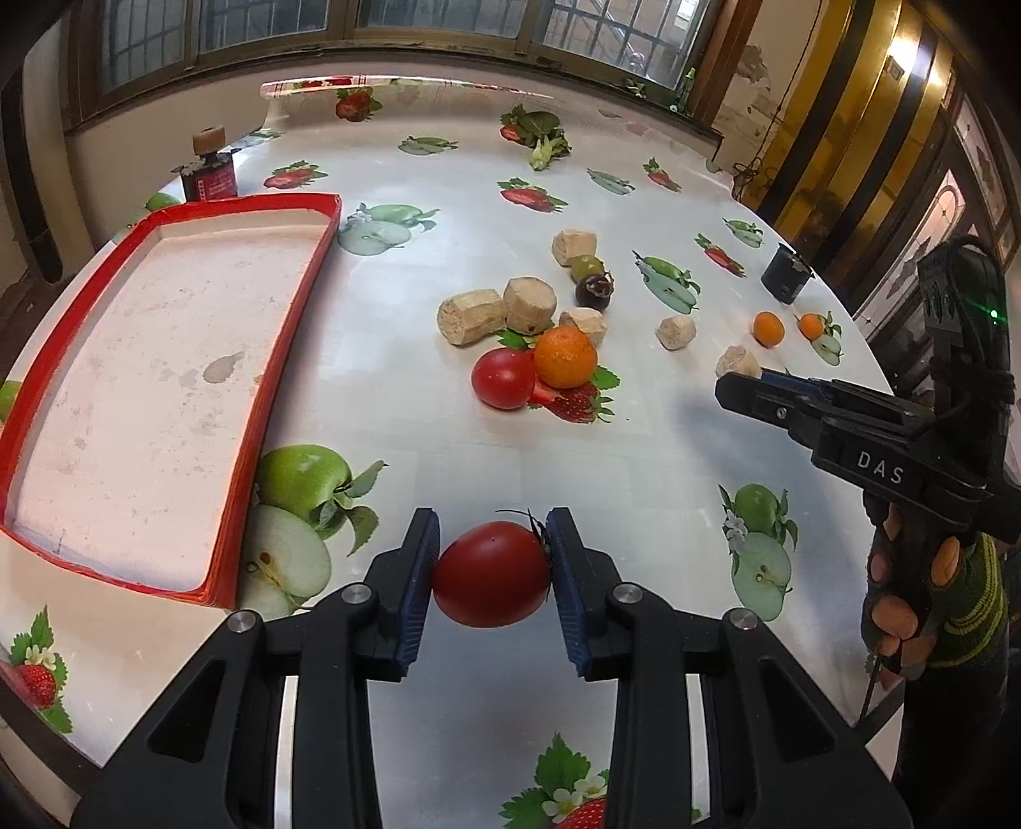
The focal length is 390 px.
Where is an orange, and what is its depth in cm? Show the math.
Pixel: (565, 355)
Edges: (565, 326), (565, 388)
Size in the image = 388 - 326 = 62 px
Physical size ≈ 3.5 cm
Distance = focal length × physical size / size in the image = 390 × 3.5 / 62 = 22.0 cm
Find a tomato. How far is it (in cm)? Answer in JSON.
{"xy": [491, 579], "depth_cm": 9.9}
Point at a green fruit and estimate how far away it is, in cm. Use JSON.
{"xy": [757, 505], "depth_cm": 21.0}
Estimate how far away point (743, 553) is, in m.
0.19
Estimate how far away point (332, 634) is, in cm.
6.6
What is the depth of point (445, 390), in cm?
21.1
